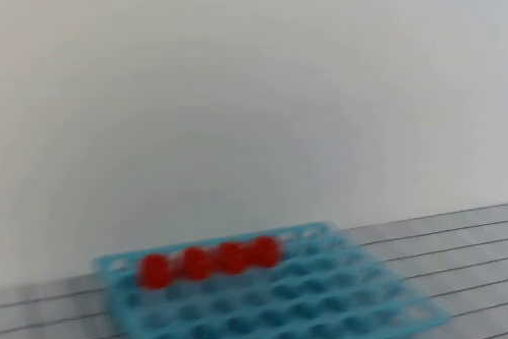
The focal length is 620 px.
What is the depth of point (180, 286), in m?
0.53
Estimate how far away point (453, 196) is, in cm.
88.2
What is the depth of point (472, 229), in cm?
88.0
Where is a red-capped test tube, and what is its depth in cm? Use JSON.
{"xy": [156, 274], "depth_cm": 49.8}
